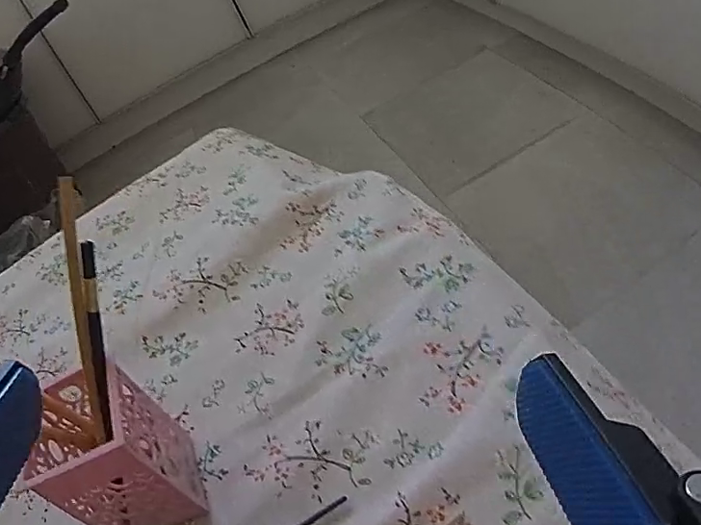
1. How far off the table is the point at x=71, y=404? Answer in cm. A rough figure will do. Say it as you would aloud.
Seven centimetres
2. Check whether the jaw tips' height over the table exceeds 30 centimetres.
Nope
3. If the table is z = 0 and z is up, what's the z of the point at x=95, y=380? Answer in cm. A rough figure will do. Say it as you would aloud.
Nine centimetres
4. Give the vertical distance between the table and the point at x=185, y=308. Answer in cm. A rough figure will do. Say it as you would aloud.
Zero centimetres
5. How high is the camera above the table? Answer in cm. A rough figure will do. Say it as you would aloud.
Thirty-two centimetres
